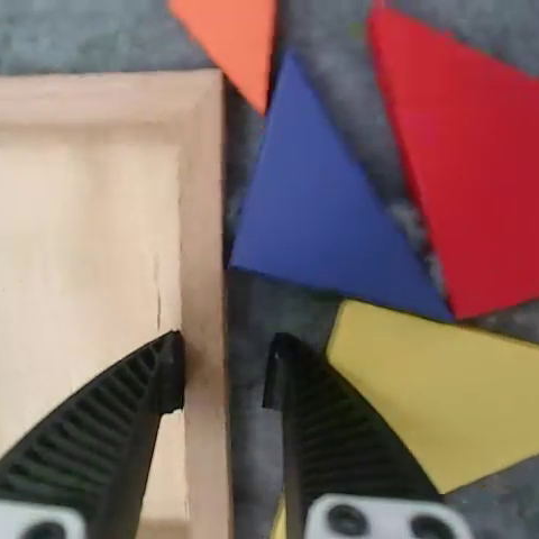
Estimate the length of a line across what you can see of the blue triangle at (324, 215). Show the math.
Actual span: about 3.3 cm
Endpoints: (240, 268), (372, 186)
Span in pixels = sqrt((372 - 240)^2 + (268 - 186)^2) = 155 px
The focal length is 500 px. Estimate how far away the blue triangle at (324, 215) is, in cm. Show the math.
Distance from the camera = focal length * actual span / span in pixels = 500 * 3.3 / 155 = 10.6 cm
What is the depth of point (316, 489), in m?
0.081
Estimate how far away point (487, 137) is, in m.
0.103
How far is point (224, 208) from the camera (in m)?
0.119
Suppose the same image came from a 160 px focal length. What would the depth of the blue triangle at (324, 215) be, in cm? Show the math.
Distance from the camera = focal length * actual span / span in pixels = 160 * 3.3 / 155 = 3.4 cm
